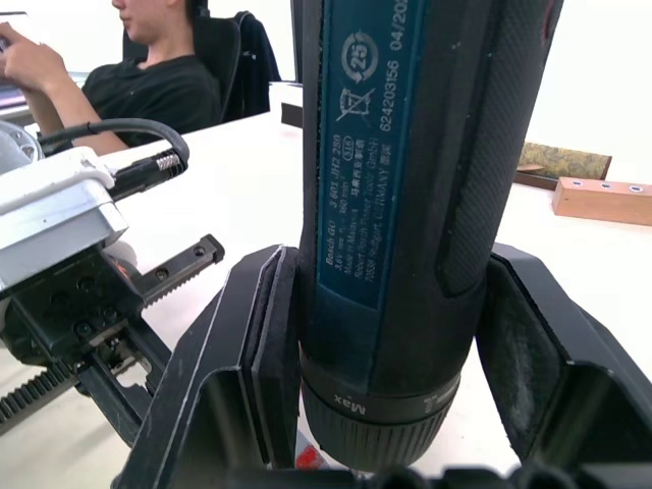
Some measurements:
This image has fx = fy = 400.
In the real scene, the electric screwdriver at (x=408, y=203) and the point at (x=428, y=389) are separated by 0.039m, point to point.
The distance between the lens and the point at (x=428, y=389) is 0.076m.
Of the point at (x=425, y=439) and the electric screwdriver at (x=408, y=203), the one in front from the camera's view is the electric screwdriver at (x=408, y=203).
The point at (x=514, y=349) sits 0.068m from the camera.
